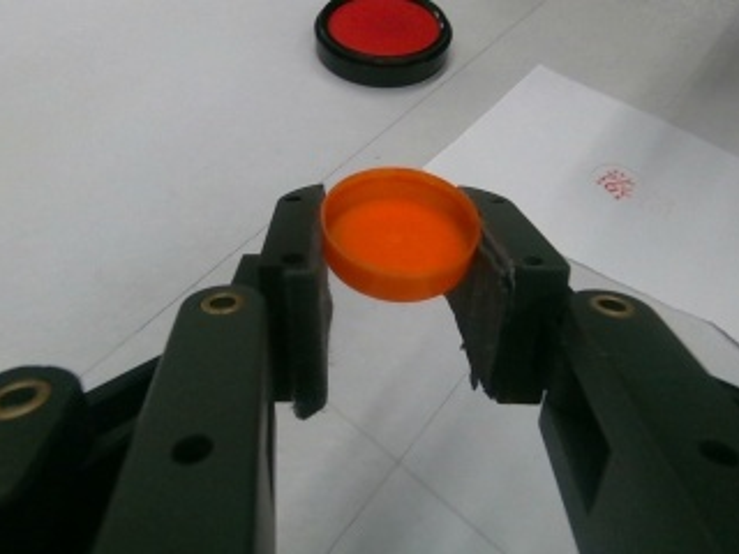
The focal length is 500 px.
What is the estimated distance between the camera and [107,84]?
0.234m

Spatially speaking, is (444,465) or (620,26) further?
(620,26)

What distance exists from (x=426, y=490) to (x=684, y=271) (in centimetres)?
13.0

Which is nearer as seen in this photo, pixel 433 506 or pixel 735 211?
pixel 433 506

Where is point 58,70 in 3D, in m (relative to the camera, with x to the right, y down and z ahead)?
(-0.151, -0.101, 0.238)

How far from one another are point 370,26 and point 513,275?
21.3cm

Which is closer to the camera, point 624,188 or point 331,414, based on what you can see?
point 331,414

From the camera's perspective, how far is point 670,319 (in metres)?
0.180

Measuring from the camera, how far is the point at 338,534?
13.6 cm

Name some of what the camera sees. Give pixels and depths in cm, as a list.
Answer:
- orange cap [398,234]: 8.2 cm

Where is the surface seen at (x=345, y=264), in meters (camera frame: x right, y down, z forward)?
(-0.004, -0.002, 0.078)

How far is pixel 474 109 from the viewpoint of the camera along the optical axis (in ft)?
0.778

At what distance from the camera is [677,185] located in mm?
216

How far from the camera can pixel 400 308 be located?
176 millimetres

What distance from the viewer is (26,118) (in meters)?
0.219

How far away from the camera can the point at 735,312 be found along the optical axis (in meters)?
0.182

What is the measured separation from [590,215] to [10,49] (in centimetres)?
28.7

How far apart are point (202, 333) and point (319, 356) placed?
0.020 metres
